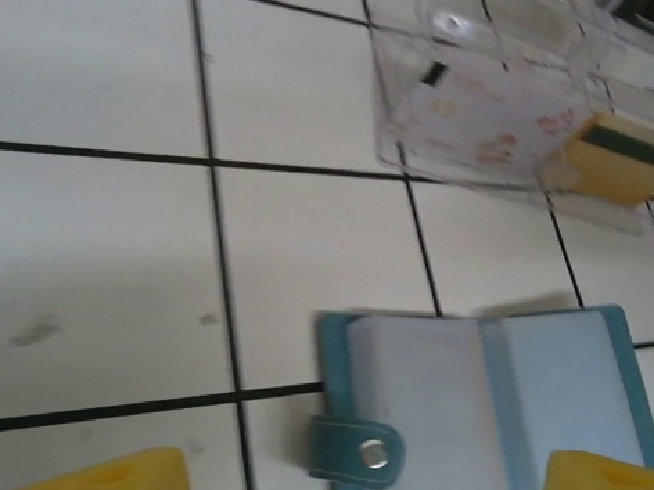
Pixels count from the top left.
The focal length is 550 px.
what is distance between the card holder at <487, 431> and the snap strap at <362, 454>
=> 70 mm
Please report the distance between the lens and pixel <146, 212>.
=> 218 mm
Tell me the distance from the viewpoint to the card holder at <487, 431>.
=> 224 mm
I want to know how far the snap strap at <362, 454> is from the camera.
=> 183 mm
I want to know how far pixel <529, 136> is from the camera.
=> 290 mm
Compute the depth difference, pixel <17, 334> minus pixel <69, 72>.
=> -47 mm
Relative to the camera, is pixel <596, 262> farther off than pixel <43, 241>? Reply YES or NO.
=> YES
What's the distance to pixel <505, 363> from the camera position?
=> 241 mm
